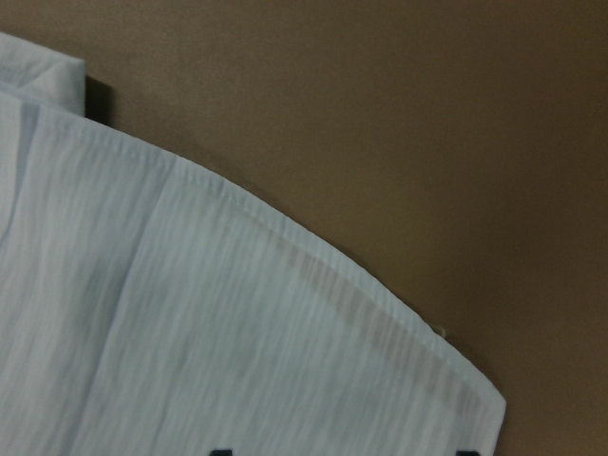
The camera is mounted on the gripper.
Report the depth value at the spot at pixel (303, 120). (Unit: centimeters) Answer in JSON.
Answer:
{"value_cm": 17.8}
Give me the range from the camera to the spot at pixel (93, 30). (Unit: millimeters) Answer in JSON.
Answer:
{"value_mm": 194}
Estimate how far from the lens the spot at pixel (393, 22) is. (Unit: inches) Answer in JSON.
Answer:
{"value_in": 7.0}
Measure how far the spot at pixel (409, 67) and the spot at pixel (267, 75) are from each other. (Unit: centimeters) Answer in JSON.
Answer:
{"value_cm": 5.8}
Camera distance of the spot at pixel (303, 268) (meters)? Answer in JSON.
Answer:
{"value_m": 0.172}
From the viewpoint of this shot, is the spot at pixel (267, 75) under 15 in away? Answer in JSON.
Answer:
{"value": true}
